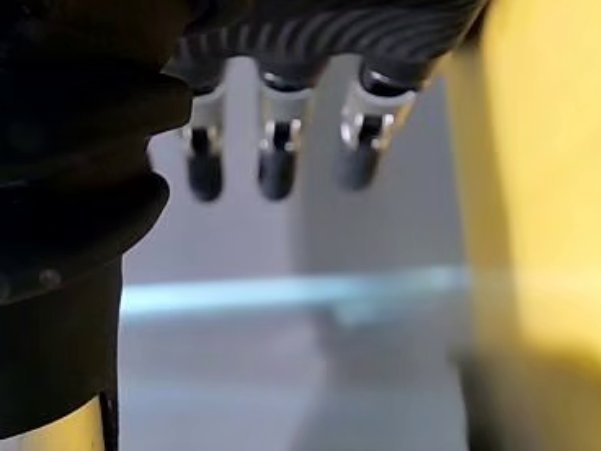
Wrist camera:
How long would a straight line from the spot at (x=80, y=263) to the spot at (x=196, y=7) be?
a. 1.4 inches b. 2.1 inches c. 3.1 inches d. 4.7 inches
a
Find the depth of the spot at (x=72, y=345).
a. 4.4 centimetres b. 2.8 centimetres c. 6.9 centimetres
c
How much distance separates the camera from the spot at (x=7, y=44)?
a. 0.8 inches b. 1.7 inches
b
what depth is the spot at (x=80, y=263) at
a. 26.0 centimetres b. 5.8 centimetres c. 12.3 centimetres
b
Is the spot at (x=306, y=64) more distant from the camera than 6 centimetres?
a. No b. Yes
b
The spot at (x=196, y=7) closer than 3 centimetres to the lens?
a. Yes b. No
b
